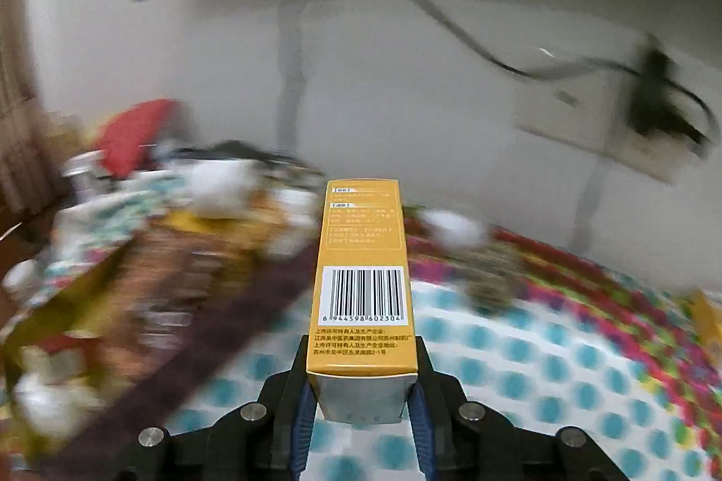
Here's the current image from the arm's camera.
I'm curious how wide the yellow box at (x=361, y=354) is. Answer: about 0.029m
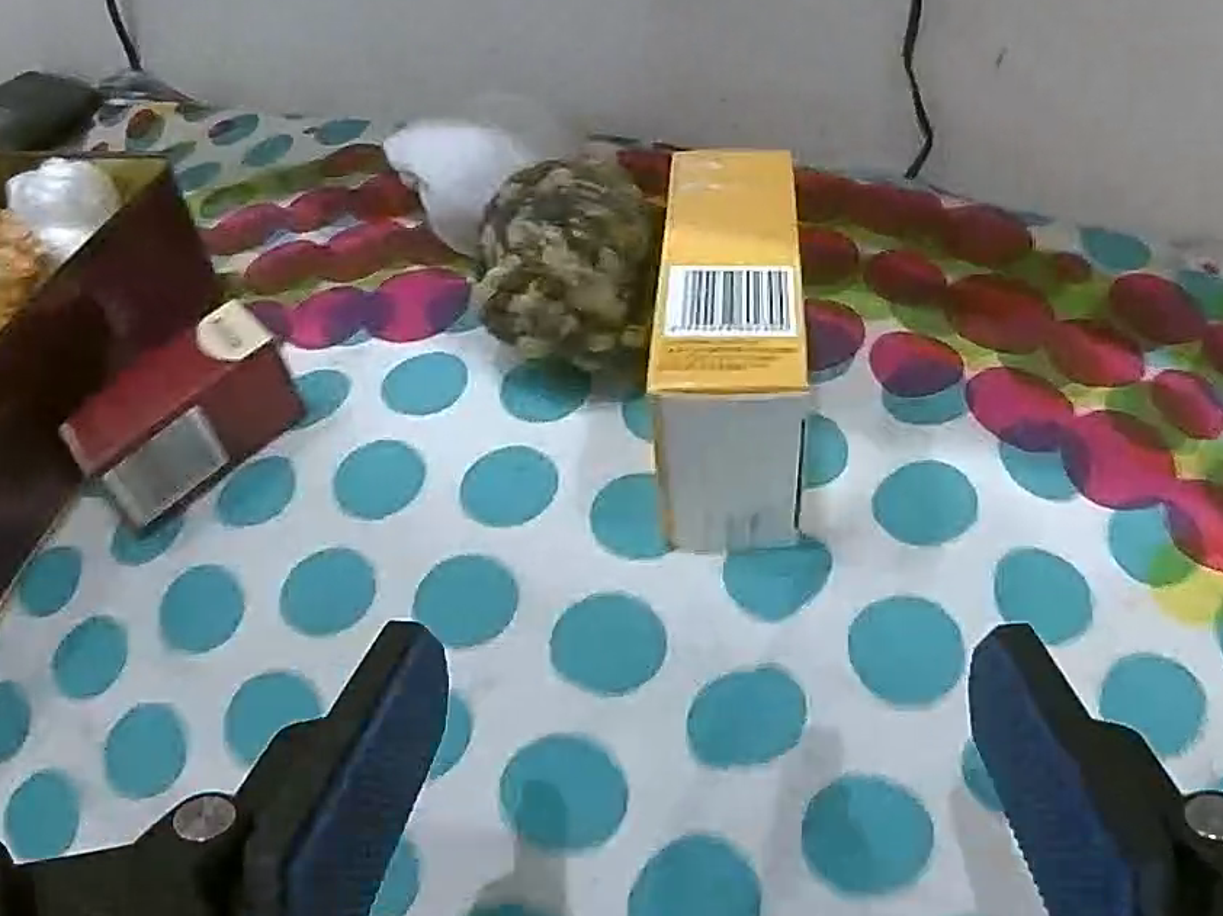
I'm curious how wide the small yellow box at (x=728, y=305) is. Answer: about 0.029m
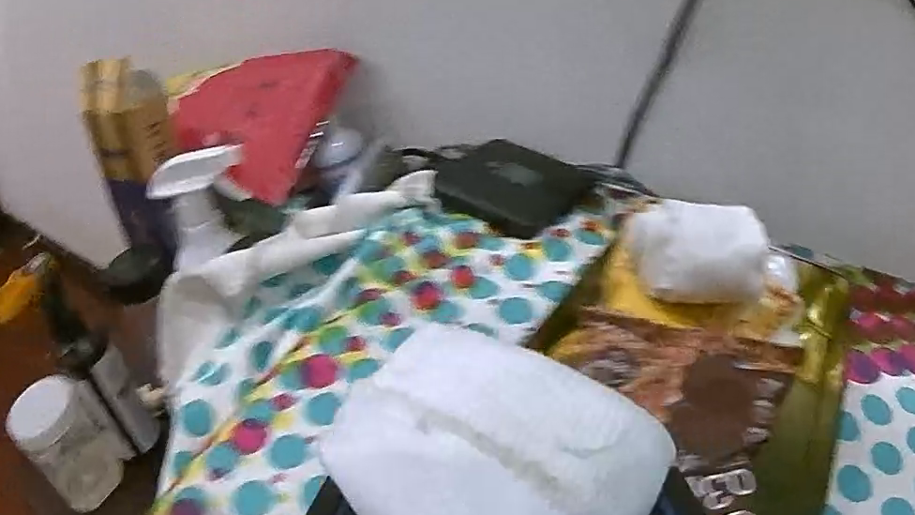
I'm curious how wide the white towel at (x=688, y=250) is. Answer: about 0.049m
